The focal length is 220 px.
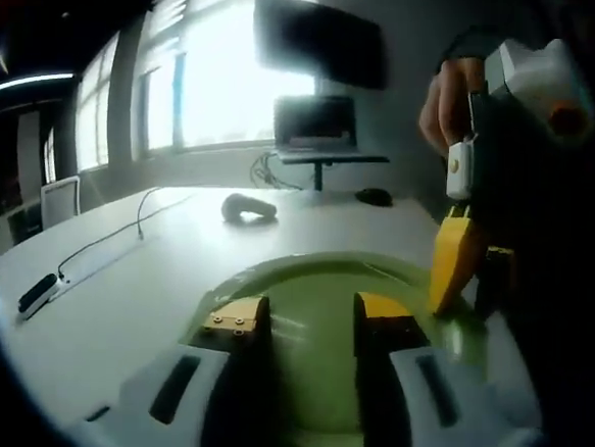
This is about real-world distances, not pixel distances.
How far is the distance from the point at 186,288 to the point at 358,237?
290 millimetres

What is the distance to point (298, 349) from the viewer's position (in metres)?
0.10

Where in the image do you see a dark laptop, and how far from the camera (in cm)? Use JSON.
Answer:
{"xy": [315, 126], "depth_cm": 81.9}

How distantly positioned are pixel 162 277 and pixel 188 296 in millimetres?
69

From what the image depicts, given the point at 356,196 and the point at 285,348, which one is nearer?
the point at 285,348

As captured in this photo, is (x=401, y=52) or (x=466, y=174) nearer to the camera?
(x=466, y=174)

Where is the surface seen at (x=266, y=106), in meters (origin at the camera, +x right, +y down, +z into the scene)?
(-0.200, -0.729, 1.211)

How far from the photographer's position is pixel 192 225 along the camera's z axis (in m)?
0.45

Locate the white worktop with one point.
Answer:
(108, 280)

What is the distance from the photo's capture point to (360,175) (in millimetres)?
1104

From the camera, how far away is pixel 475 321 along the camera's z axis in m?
0.08

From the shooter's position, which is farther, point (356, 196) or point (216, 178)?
point (216, 178)

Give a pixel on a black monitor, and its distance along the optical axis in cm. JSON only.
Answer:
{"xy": [317, 37], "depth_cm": 60.5}

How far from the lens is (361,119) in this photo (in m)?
0.99

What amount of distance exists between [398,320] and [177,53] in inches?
82.10

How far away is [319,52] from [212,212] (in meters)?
0.70

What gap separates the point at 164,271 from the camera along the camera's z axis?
0.27 m

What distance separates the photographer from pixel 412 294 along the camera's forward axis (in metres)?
0.13

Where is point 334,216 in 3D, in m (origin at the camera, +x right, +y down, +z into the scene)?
(0.082, -0.015, 0.481)

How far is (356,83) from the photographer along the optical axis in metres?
0.77
